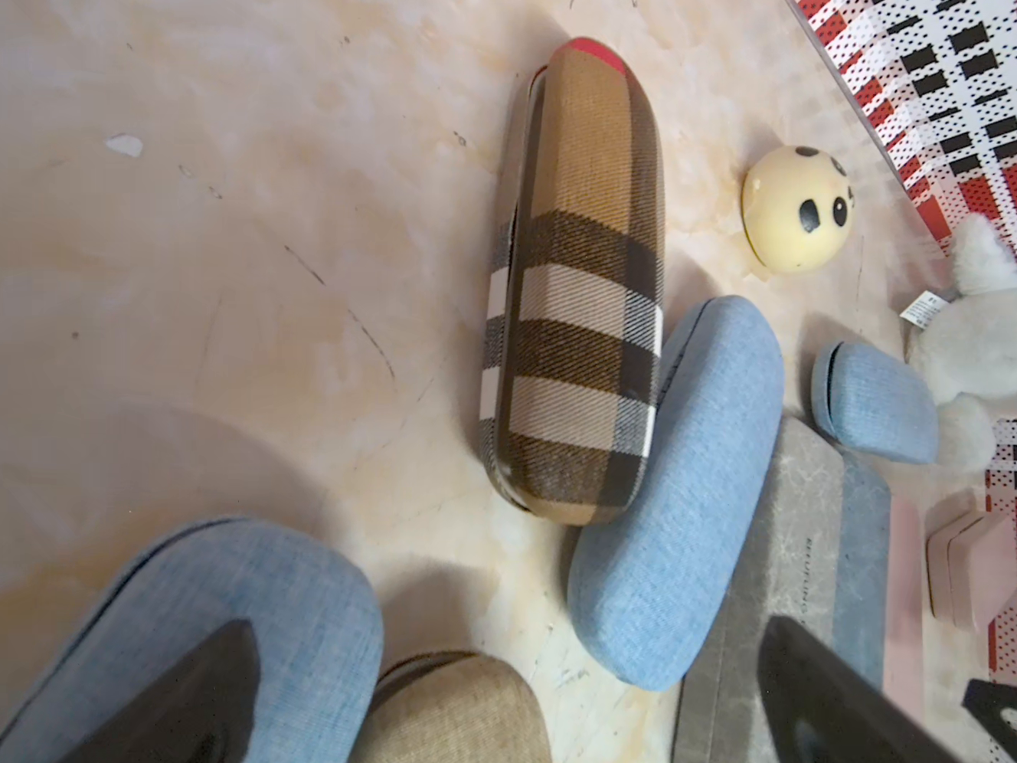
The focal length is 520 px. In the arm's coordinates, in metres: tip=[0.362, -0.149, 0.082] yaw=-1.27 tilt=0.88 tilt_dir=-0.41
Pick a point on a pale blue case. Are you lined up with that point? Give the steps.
Pale blue case: pixel (302, 638)
Going straight down, the gripper lands at: (357, 572)
Error right in the image ≈ -0.025 m
Error up in the image ≈ -0.004 m
Image right, in the arm's axes = (cos(yaw), sin(yaw)) = (cos(-1.27), sin(-1.27)) = (0.296, -0.955)
Image up, in the arm's axes = (-sin(yaw), cos(yaw)) = (0.955, 0.296)
Move = error right × image right + error up × image up = -0.025 × (0.296, -0.955) + (-0.004) × (0.955, 0.296) = (-0.011, 0.023) m
New position = tip + move = (0.362, -0.149) + (-0.011, 0.023) = (0.351, -0.126) m
Length of the move = √((-0.011)² + 0.023²) = 0.025 m
Lined up (within 0.02 m)? 0.025 ≥ 0.02, so no
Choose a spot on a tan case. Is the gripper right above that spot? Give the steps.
Tan case: pixel (454, 735)
Going straight down, the gripper lands at: (357, 572)
Error right in the image ≈ 0.012 m
Error up in the image ≈ -0.032 m
Image right, in the arm's axes = (cos(yaw), sin(yaw)) = (cos(-1.27), sin(-1.27)) = (0.296, -0.955)
Image up, in the arm's axes = (-sin(yaw), cos(yaw)) = (0.955, 0.296)
Move = error right × image right + error up × image up = 0.012 × (0.296, -0.955) + (-0.032) × (0.955, 0.296) = (-0.027, -0.021) m
New position = tip + move = (0.362, -0.149) + (-0.027, -0.021) = (0.335, -0.170) m
Length of the move = √((-0.027)² + (-0.021)²) = 0.034 m
Lined up (within 0.02 m)? 0.034 ≥ 0.02, so no
